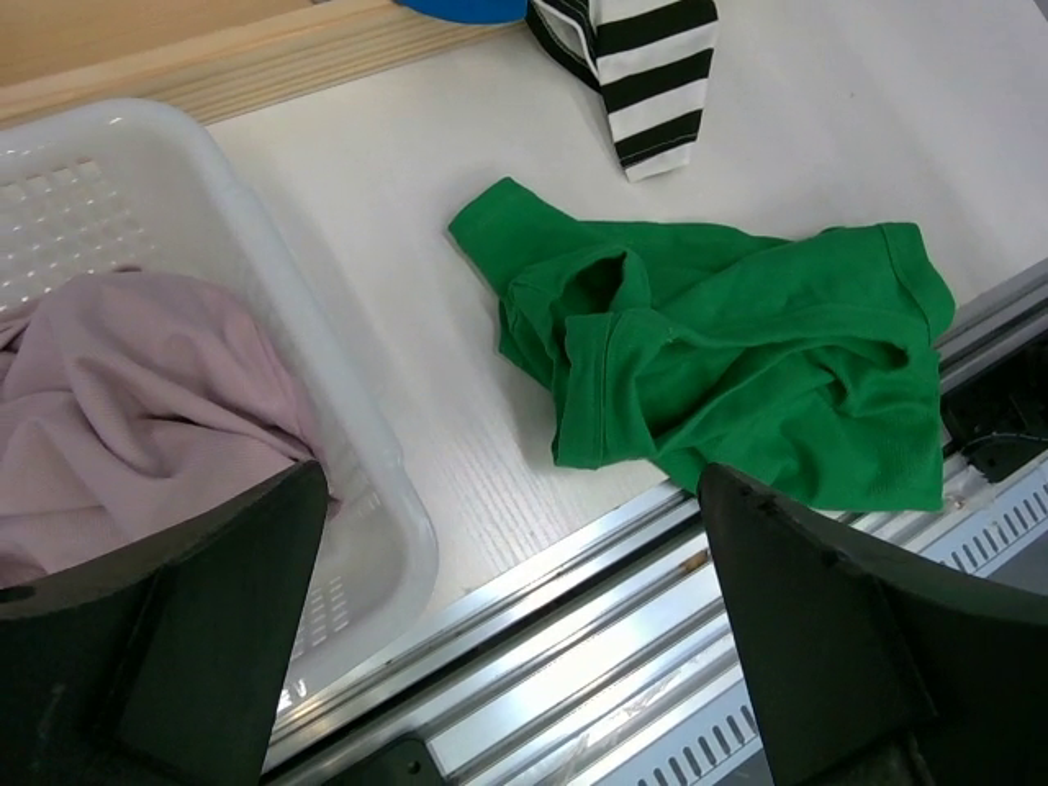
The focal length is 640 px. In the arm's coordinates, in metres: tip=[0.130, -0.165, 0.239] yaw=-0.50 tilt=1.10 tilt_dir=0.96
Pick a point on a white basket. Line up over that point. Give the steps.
White basket: at (110, 184)
Where the gripper would land: (439, 518)
Offset right in the picture ≈ -0.166 m
Offset up in the picture ≈ 0.148 m
Picture right, in the arm's axes = (cos(yaw), sin(yaw)) = (cos(-0.50), sin(-0.50)) = (0.878, -0.479)
Picture up, in the arm's axes = (-sin(yaw), cos(yaw)) = (0.479, 0.878)
Move = offset right × picture right + offset up × picture up = -0.166 × (0.878, -0.479) + 0.148 × (0.479, 0.878) = (-0.075, 0.209) m
Goal = tip + move = (0.130, -0.165) + (-0.075, 0.209) = (0.055, 0.044) m
Length of the move = √((-0.075)² + 0.209²) = 0.222 m
Already lined up (within 0.02 m)? 0.222 ≥ 0.02, so no
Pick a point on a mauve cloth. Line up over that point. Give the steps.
Mauve cloth: at (151, 402)
Where the gripper would land: (439, 518)
Offset right in the picture ≈ -0.126 m
Offset up in the picture ≈ 0.041 m
Picture right, in the arm's axes = (cos(yaw), sin(yaw)) = (cos(-0.50), sin(-0.50)) = (0.878, -0.479)
Picture up, in the arm's axes = (-sin(yaw), cos(yaw)) = (0.479, 0.878)
Move = offset right × picture right + offset up × picture up = -0.126 × (0.878, -0.479) + 0.041 × (0.479, 0.878) = (-0.091, 0.096) m
Goal = tip + move = (0.130, -0.165) + (-0.091, 0.096) = (0.039, -0.069) m
Length of the move = √((-0.091)² + 0.096²) = 0.132 m
Already lined up (within 0.02 m)? 0.132 ≥ 0.02, so no
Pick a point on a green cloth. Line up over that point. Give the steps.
Green cloth: at (675, 356)
Where the gripper would land: (439, 518)
Offset right in the picture ≈ 0.130 m
Offset up in the picture ≈ 0.094 m
Picture right, in the arm's axes = (cos(yaw), sin(yaw)) = (cos(-0.50), sin(-0.50)) = (0.878, -0.479)
Picture up, in the arm's axes = (-sin(yaw), cos(yaw)) = (0.479, 0.878)
Move = offset right × picture right + offset up × picture up = 0.130 × (0.878, -0.479) + 0.094 × (0.479, 0.878) = (0.159, 0.020) m
Goal = tip + move = (0.130, -0.165) + (0.159, 0.020) = (0.289, -0.145) m
Length of the move = √(0.159² + 0.020²) = 0.160 m
Already lined up (within 0.02 m)? 0.160 ≥ 0.02, so no
